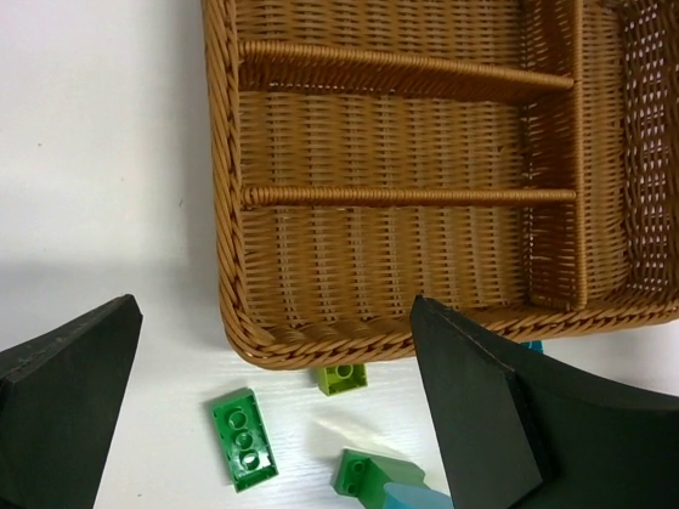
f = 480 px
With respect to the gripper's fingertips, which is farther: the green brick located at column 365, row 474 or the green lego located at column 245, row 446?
The green brick.
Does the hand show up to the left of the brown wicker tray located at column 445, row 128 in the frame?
Yes.
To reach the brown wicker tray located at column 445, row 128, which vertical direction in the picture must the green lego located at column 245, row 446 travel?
Up.
